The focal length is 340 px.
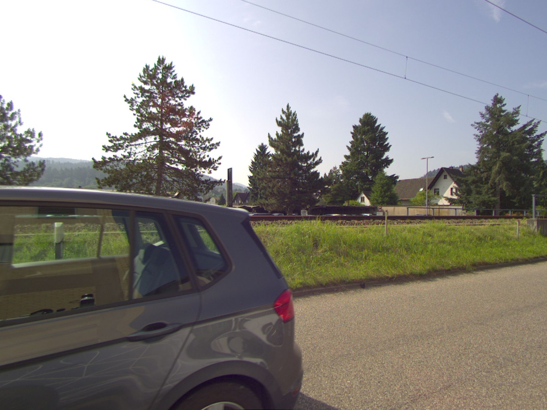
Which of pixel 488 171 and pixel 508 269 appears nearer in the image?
pixel 508 269

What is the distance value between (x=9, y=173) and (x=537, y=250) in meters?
27.1

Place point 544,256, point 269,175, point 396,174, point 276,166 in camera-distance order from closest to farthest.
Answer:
point 544,256 → point 269,175 → point 276,166 → point 396,174

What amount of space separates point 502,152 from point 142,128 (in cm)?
4770

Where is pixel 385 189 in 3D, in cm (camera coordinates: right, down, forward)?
(2102, -287, 6383)

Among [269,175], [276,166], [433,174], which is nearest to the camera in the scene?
[269,175]

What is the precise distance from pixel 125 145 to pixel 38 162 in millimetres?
5475

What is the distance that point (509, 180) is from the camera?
49267mm

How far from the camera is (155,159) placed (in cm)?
2095

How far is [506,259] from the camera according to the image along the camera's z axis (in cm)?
981

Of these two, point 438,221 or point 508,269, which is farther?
point 438,221

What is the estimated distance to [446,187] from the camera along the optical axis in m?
64.3

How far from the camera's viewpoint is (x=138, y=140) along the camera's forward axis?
2342 cm

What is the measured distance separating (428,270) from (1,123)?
80.8 feet

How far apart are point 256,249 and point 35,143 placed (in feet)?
75.8

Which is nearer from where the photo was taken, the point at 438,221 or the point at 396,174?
the point at 438,221

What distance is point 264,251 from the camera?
3.05 m

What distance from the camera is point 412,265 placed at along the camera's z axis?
7718 mm

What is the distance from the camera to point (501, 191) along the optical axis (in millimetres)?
52885

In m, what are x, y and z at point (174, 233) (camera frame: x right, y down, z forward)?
(-0.59, 0.16, 1.97)

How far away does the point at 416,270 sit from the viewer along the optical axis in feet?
24.7

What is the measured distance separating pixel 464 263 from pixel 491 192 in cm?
5074

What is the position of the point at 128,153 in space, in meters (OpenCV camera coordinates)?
(-9.93, -3.37, 22.68)
